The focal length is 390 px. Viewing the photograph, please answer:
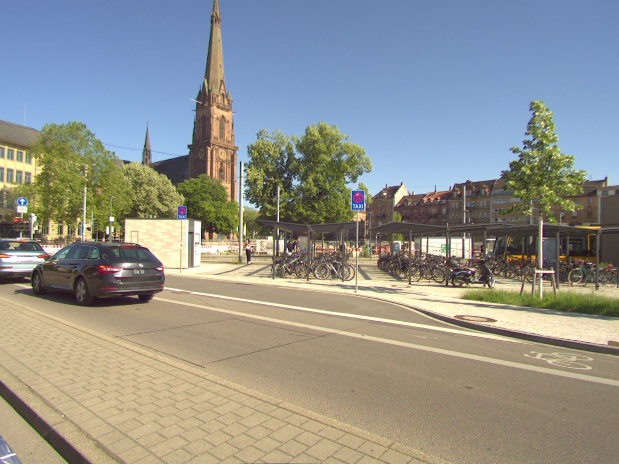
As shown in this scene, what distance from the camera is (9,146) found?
68371 mm

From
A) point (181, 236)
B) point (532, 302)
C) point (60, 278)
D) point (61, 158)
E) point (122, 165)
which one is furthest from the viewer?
point (122, 165)

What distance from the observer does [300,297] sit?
11.4 meters

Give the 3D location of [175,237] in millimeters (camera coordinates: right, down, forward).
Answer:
(-7680, 325, 21640)

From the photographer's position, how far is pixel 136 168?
7100 centimetres

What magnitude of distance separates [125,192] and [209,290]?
60.1 meters

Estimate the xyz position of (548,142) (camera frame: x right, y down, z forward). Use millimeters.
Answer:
(6852, -2516, 11644)

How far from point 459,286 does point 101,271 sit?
13004mm

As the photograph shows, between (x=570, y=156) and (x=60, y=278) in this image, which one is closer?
(x=60, y=278)

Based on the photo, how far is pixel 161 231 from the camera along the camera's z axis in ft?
71.2

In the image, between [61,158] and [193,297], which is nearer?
[193,297]

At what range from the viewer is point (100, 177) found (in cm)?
6022

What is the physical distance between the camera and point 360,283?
16.8 metres

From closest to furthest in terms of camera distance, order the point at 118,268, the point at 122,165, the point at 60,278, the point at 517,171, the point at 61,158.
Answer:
the point at 118,268 → the point at 60,278 → the point at 517,171 → the point at 61,158 → the point at 122,165

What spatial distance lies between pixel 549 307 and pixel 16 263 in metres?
16.4

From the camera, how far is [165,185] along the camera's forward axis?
245 ft

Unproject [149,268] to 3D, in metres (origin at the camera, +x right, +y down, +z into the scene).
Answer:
(-3.80, 0.84, 8.92)

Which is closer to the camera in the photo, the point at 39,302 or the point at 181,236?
the point at 39,302

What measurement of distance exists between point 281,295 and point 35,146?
2681 inches

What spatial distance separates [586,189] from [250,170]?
5407 cm

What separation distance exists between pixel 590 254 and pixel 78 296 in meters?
32.6

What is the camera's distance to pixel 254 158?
6037 cm

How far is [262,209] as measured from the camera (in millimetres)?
64117
